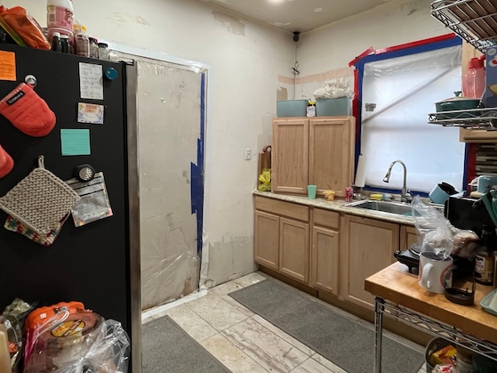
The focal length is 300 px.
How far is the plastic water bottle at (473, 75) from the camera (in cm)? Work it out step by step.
Edge pixels: (474, 57), (473, 98)
Real size: about 15.0 cm
Size in pixels = sqrt((474 - 473)^2 + (98 - 57)^2) = 41 px
Depth = focal length * real size / size in pixels = 300 * 15.0 / 41 = 109.8 cm
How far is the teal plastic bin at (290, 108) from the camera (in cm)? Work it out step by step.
Edge pixels: (276, 108), (306, 108)
Real size: about 31.9 cm
Size in pixels = 306 - 276 = 30 px
Depth = focal length * real size / size in pixels = 300 * 31.9 / 30 = 319.0 cm
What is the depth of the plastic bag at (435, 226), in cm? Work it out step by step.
Edge pixels: (417, 196), (431, 252)
Real size: about 23.9 cm
Size in pixels = sqrt((431 - 417)^2 + (252 - 196)^2) = 58 px
Depth = focal length * real size / size in pixels = 300 * 23.9 / 58 = 123.6 cm
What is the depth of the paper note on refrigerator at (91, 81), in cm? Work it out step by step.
Edge pixels: (90, 63), (91, 99)
Real size: about 14.3 cm
Size in pixels = sqrt((91 - 90)^2 + (99 - 63)^2) = 36 px
Depth = focal length * real size / size in pixels = 300 * 14.3 / 36 = 119.2 cm
